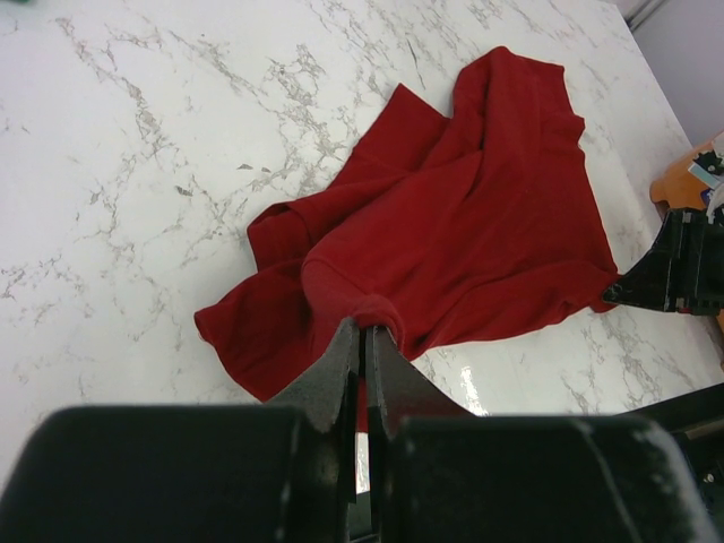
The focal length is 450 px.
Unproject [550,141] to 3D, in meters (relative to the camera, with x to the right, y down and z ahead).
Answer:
(0.244, -0.176, 0.590)

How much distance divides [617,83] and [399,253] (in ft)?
1.962

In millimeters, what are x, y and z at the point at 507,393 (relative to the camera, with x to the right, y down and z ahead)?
(138, 119, 439)

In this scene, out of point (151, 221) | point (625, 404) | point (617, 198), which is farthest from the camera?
point (617, 198)

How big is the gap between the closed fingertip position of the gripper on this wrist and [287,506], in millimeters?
114

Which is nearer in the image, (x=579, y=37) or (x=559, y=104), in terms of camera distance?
(x=559, y=104)

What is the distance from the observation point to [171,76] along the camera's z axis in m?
0.441

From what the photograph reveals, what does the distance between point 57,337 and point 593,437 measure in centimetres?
38.2

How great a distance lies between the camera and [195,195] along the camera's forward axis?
1.319 feet

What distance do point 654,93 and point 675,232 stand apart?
0.510 meters

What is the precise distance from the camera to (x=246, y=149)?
1.438ft

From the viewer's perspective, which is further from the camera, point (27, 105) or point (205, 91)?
point (205, 91)

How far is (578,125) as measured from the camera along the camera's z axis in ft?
2.014

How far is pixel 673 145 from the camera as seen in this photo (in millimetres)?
730

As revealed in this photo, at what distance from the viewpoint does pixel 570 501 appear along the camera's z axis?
2.9 centimetres

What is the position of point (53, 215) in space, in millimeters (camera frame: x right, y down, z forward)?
(-253, -47, 353)

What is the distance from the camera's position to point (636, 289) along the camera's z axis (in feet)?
1.495

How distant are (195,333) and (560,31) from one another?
2.488ft

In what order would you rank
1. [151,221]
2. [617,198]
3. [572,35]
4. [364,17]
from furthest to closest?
[572,35]
[617,198]
[364,17]
[151,221]

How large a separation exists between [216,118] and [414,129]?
0.723 feet

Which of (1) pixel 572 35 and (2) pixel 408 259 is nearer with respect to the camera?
(2) pixel 408 259

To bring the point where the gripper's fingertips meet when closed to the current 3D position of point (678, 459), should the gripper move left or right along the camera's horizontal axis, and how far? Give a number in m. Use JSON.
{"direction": "right", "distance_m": 0.024}

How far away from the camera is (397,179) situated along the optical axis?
1.496ft

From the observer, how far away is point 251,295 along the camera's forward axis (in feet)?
1.189

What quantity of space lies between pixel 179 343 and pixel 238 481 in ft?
1.156

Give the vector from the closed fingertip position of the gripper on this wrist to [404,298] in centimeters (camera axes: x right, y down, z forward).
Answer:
(3.5, 0.4, 26.3)

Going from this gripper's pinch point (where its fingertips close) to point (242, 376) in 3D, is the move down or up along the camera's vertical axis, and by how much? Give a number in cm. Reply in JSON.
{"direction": "down", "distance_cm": 6.2}
